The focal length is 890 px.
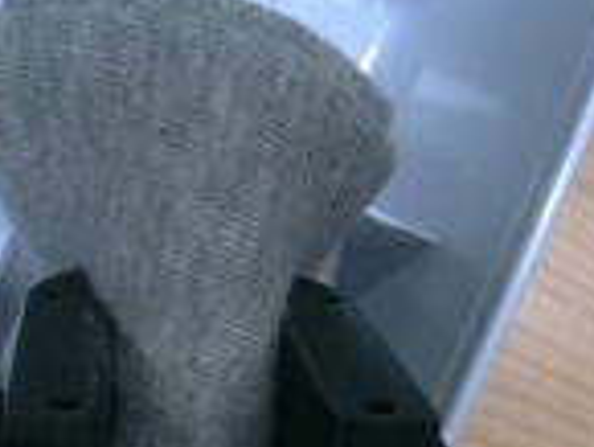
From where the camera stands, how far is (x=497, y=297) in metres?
0.132

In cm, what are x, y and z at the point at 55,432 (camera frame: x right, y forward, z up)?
(-1.9, 6.8, -1.7)

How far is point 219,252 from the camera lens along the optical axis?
0.269 ft

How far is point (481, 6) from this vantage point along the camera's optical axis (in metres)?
0.184

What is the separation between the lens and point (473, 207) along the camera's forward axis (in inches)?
5.88

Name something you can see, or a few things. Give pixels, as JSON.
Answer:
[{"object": "folded grey sock", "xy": [174, 211]}]

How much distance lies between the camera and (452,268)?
0.480ft

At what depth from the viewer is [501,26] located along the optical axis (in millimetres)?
172

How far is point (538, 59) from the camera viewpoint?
15.5 centimetres

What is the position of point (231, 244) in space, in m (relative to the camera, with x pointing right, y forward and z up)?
(-0.006, 0.082, -0.002)

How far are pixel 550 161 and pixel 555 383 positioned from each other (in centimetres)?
9.5

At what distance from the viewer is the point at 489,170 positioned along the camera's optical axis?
151 mm
